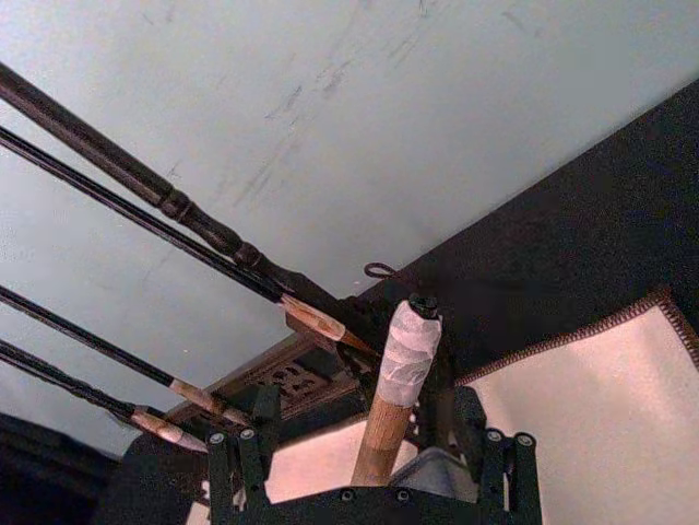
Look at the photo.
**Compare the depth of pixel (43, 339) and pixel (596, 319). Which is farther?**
pixel (43, 339)

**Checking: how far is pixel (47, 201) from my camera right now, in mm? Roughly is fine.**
434 mm

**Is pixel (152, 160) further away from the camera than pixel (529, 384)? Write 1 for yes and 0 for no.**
1

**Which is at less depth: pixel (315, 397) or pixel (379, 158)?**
pixel (315, 397)

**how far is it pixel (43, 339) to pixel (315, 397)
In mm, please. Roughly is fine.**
554 mm

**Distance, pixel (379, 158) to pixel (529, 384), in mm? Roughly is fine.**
204 mm

